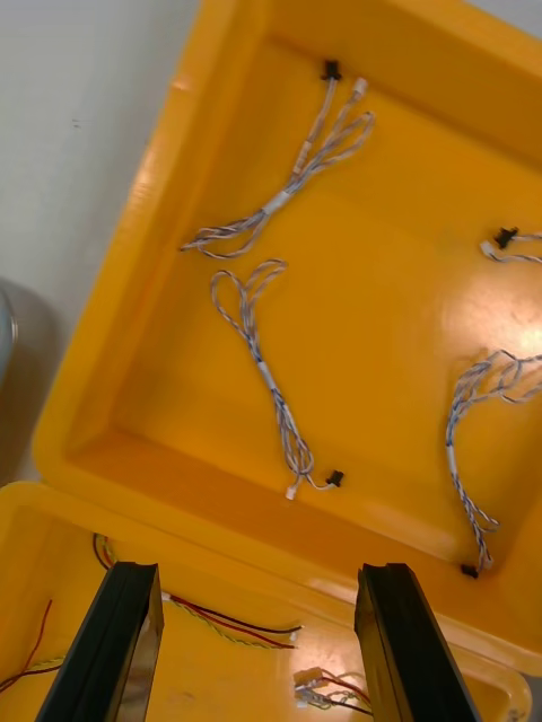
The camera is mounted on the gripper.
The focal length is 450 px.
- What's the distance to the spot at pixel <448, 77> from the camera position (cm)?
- 24.4 centimetres
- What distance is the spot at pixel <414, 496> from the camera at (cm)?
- 31.3 centimetres
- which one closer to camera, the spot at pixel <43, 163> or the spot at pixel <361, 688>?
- The spot at pixel <43, 163>
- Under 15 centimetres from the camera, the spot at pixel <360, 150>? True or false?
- False
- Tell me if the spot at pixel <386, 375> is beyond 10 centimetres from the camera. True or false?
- True
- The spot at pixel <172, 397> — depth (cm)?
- 29.9 centimetres
